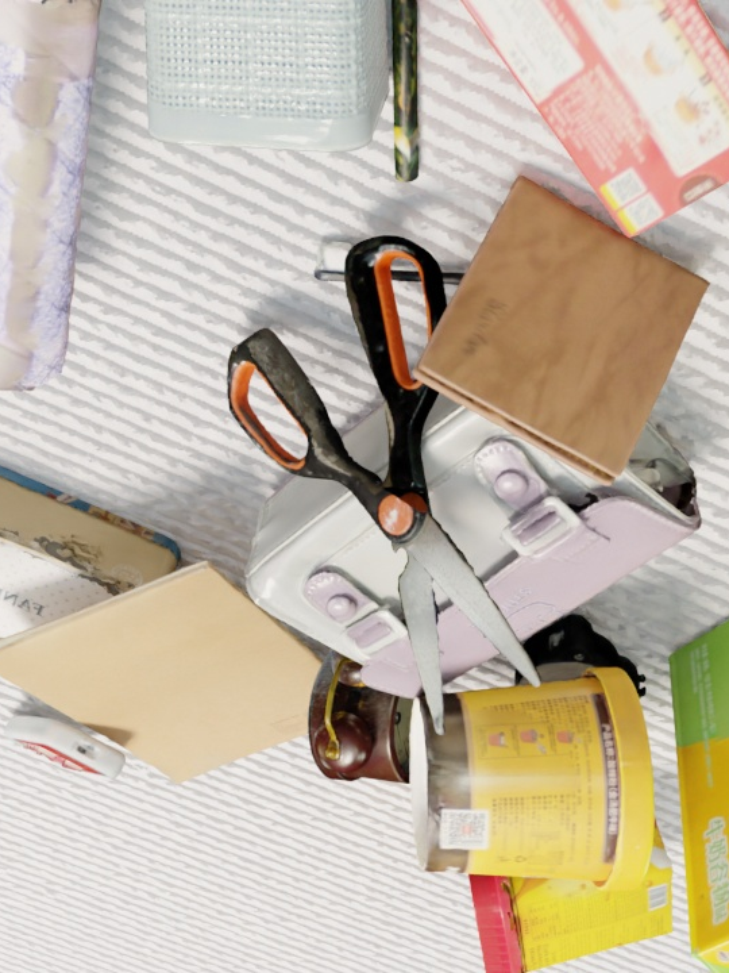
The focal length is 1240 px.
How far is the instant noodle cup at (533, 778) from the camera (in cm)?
67.0
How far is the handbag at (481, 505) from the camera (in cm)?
64.1
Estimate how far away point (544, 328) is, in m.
0.535
